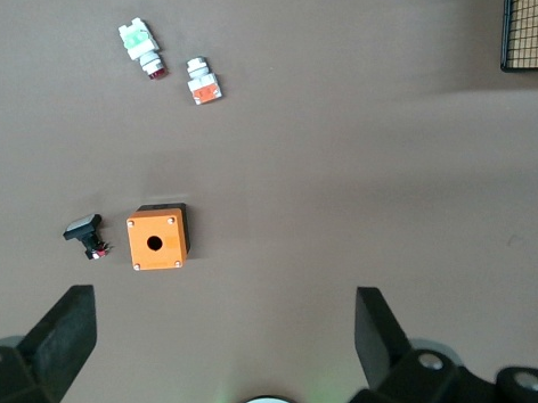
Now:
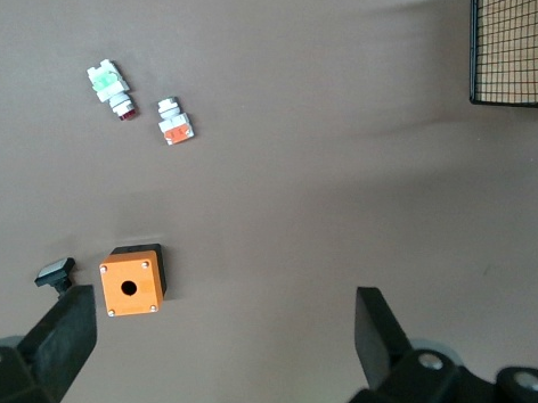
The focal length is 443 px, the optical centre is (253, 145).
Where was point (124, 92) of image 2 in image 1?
[154, 51]
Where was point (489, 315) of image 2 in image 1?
[510, 286]
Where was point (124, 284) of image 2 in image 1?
[150, 239]
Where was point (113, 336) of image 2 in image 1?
[138, 290]
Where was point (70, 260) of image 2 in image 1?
[97, 216]
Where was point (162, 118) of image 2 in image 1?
[191, 78]
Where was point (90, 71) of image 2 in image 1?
[121, 29]
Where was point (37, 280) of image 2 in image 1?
[65, 234]
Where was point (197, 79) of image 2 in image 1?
[226, 39]
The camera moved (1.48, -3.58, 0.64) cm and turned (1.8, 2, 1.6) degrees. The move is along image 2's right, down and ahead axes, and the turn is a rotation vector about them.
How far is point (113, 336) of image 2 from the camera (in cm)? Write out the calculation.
In image 1: (138, 290)
Lens distortion: small
With the camera's turn undone = (138, 290) rotated by (-1.8, -2, -1.6) degrees = (124, 311)
Disparity in y = 311 - 336 = -25 px
Pixels from centre = 311 - 145 = 166 px
Depth = (focal length × move down - pixels from centre × move ahead) / disparity = (443 × (-3.58) - 166 × 0.64) / (-25) = (-1585.94 - 106.24) / (-25) = -1692.18 / (-25) = 67.7 cm
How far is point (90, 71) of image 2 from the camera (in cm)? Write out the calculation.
In image 1: (121, 29)
Lens distortion: small
With the camera's turn undone = (121, 29) rotated by (-1.8, -2, -1.6) degrees = (102, 46)
Disparity in y = 46 - 71 = -25 px
Pixels from centre = 46 - 145 = -99 px
Depth = (focal length × move down - pixels from centre × move ahead) / disparity = (443 × (-3.58) - (-99) × 0.64) / (-25) = (-1585.94 - (-63.36)) / (-25) = -1522.58 / (-25) = 60.9 cm
